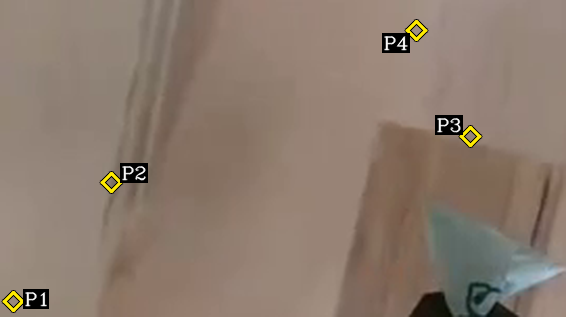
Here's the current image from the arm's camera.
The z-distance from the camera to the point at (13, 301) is 15.5 centimetres.
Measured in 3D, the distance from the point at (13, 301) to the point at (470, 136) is 10.3 centimetres.
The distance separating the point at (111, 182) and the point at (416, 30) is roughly 6.9 centimetres.
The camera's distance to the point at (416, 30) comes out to 13.0 centimetres.
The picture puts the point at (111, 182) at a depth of 14.7 centimetres.
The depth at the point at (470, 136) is 13.0 centimetres.
